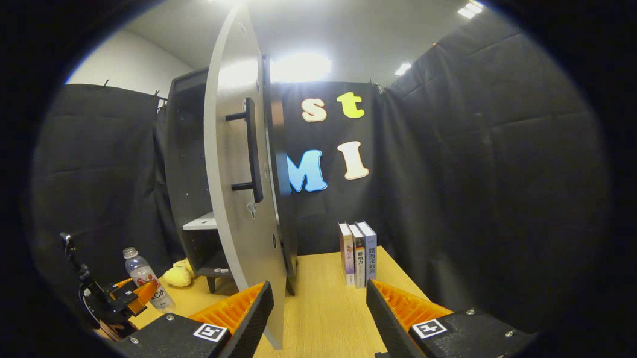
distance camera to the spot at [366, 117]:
54.1 inches
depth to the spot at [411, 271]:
36.7 inches
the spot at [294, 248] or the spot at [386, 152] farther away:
the spot at [386, 152]
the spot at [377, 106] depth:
55.3 inches
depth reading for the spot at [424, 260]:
33.8 inches
